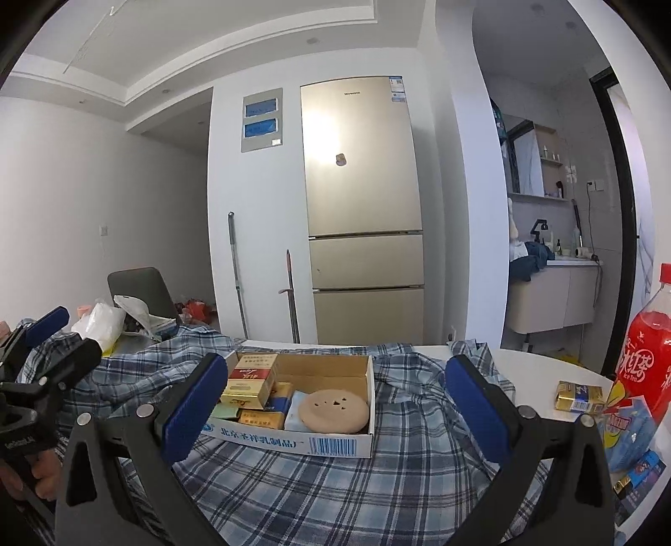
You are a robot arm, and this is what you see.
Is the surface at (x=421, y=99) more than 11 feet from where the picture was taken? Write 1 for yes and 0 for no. 0
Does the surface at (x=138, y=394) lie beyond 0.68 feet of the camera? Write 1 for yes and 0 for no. 1
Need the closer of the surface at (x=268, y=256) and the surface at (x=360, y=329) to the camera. the surface at (x=360, y=329)
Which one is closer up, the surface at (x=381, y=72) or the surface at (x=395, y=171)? the surface at (x=395, y=171)
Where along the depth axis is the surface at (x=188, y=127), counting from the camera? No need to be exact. 8 feet
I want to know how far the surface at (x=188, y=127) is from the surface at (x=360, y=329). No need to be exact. 10 feet
